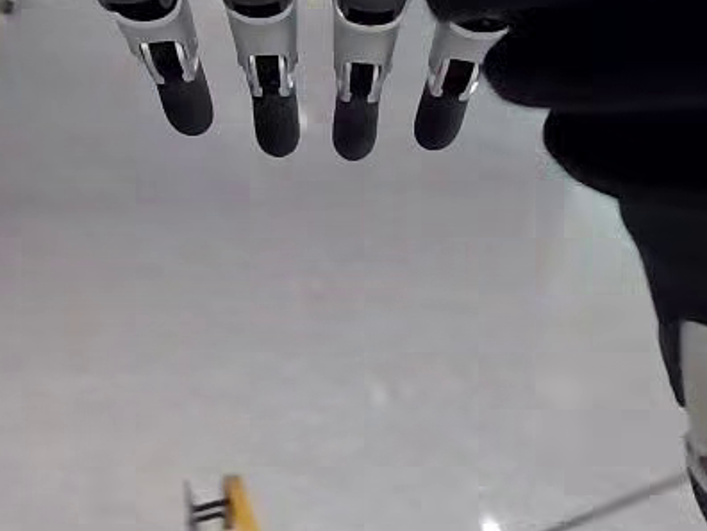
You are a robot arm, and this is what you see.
### Which one is more in the foreground, the spot at (x=261, y=301) or the spot at (x=332, y=245)?
A: the spot at (x=332, y=245)
B: the spot at (x=261, y=301)
B

### Need to know the nearer one: the spot at (x=515, y=36) or the spot at (x=282, y=120).
A: the spot at (x=515, y=36)
B: the spot at (x=282, y=120)
A

### How far is the spot at (x=249, y=337) from me, looking through this camera?
A: 818 mm
B: 1622 mm
A

### Checking: how far is the spot at (x=249, y=337) from the spot at (x=332, y=245)?
A: 606 mm
B: 281 mm
B

### Is the spot at (x=281, y=79) or the spot at (x=140, y=279) the nearer one?
A: the spot at (x=140, y=279)
B: the spot at (x=281, y=79)
B

